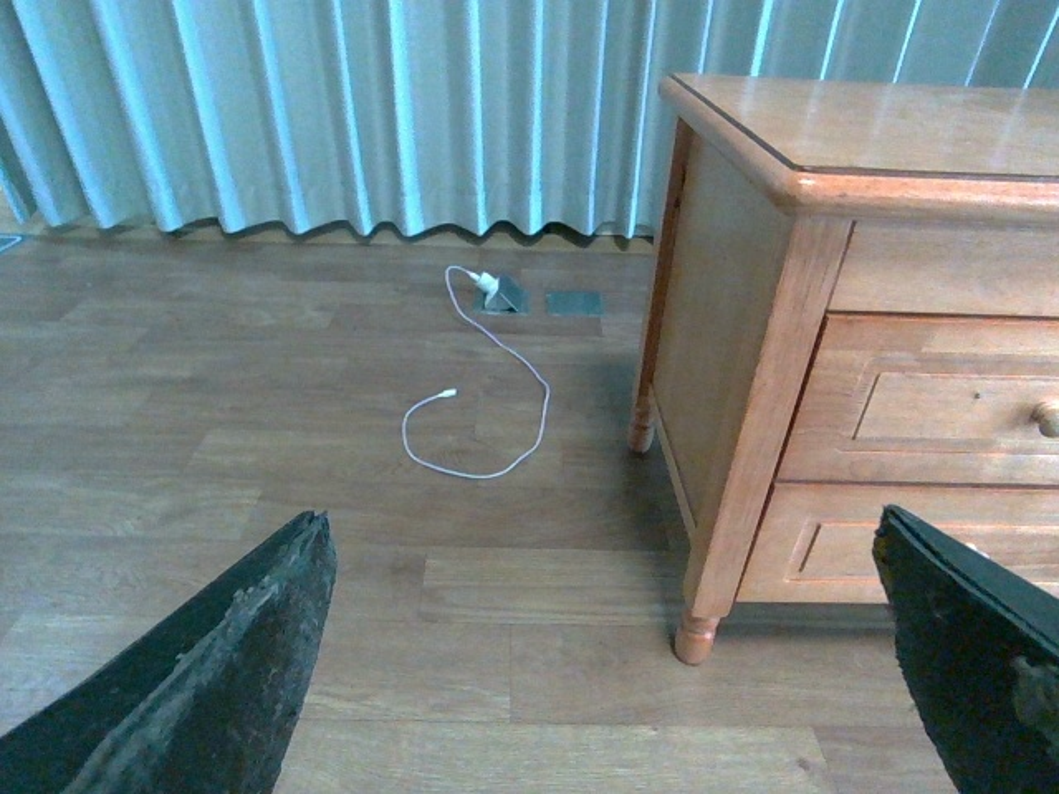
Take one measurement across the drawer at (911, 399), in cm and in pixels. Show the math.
Physical size ~ 18.5 cm
Edges: (803, 398), (1046, 402)
Size in the image = sqrt((1046 - 803)**2 + (402 - 398)**2) = 243 px
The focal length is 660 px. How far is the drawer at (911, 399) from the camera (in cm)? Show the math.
Depth = focal length * physical size / size in the image = 660 * 18.5 / 243 = 50.2 cm
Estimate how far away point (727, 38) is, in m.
1.469
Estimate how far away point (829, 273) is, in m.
0.423
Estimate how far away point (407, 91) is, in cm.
149.7
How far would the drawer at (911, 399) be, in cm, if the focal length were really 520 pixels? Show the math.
Depth = focal length * physical size / size in the image = 520 * 18.5 / 243 = 39.6 cm
